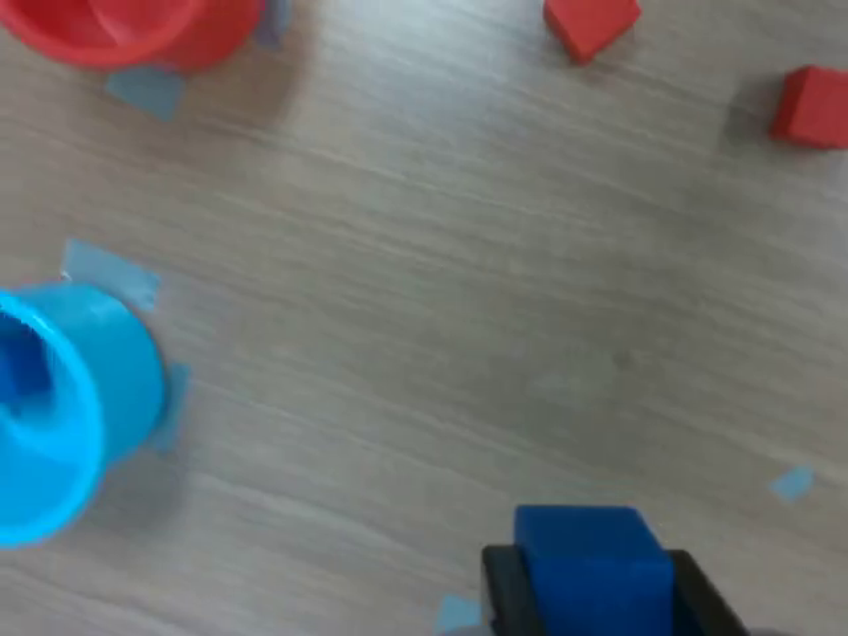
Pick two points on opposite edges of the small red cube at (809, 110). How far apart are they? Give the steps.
Real span ≈ 2.7 cm
Opposite edges: (809, 66), (809, 145)
Span in the image = 145 - 66 = 79 px
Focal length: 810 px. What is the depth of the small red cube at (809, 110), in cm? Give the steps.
Distance from the camera = focal length × real span / span in the image = 810 × 2.7 / 79 = 27.7 cm
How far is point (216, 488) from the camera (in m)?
0.38
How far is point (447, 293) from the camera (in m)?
0.35
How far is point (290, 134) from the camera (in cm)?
34.3
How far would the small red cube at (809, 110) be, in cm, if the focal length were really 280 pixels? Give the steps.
Distance from the camera = focal length × real span / span in the image = 280 × 2.7 / 79 = 9.6 cm
